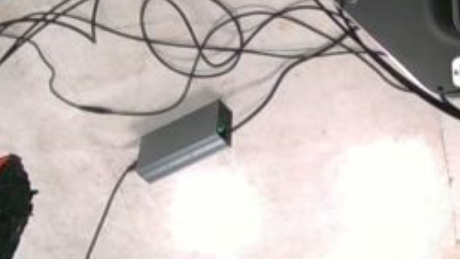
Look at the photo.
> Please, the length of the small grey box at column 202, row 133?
0.201 m
